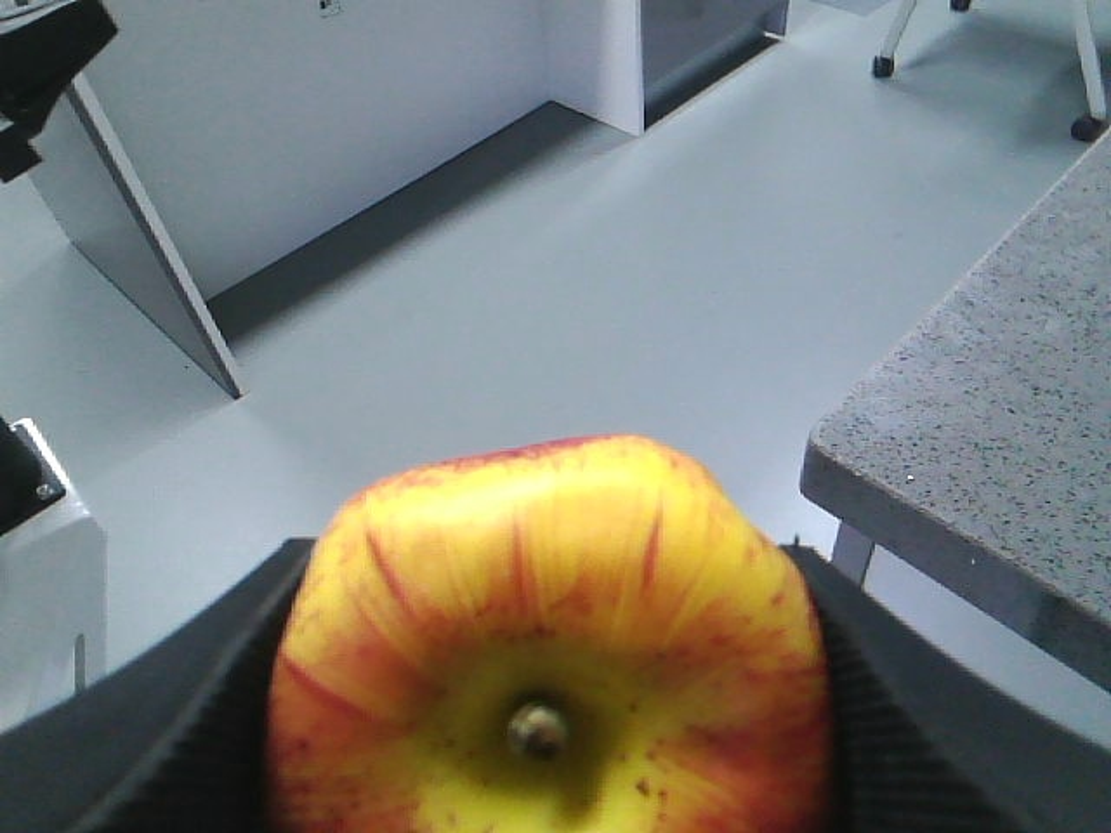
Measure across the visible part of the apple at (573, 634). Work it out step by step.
Real size ≈ 5.7 cm
Endpoints: (283, 634), (820, 634)
Size in pixels = 820 − 283 = 537 px
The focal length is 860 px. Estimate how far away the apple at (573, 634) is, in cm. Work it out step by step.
Distance from the camera = focal length × real size ÷ size in pixels = 860 × 5.7 ÷ 537 = 9.1 cm
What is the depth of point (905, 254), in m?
1.769
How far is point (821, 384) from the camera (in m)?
1.546
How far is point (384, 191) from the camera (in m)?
2.094
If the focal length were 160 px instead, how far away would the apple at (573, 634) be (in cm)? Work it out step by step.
Distance from the camera = focal length × real size ÷ size in pixels = 160 × 5.7 ÷ 537 = 1.7 cm
